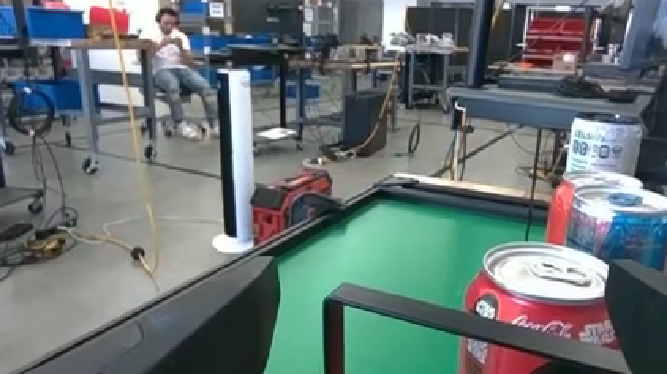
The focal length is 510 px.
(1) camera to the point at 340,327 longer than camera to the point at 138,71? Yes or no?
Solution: No.
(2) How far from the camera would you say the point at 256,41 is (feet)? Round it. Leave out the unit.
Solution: 14
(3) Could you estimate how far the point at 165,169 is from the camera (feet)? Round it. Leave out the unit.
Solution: 12
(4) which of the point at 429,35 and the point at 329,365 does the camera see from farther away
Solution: point at 429,35
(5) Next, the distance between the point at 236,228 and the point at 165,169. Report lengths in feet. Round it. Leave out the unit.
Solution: 5
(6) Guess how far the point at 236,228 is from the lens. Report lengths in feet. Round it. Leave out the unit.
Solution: 8
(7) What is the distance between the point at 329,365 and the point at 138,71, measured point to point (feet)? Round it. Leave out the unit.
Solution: 14
